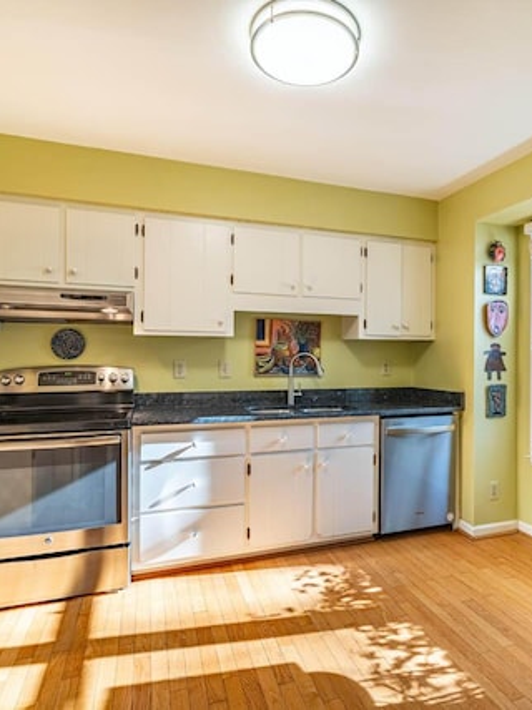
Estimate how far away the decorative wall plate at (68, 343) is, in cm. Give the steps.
Edges: (49, 343), (87, 343)
Actual span ≈ 24.7 cm
Span in pixels = 87 - 49 = 38 px
Focal length ≈ 460 px
Depth = focal length · actual span / span in pixels = 460 · 24.7 / 38 = 299.0 cm
